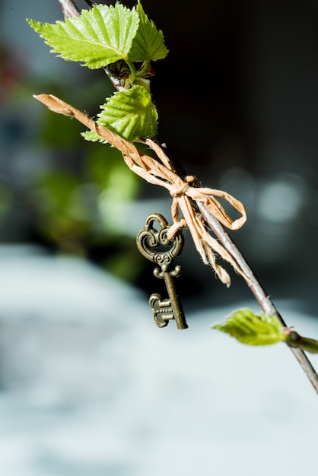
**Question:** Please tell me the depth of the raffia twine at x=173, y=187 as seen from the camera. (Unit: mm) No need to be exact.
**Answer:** 216 millimetres.

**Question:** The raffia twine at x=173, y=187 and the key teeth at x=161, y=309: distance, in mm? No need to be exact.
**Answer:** 39 millimetres.

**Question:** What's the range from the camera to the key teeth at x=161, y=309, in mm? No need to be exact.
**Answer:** 239 millimetres.

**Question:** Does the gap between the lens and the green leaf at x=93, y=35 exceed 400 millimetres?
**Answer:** No.

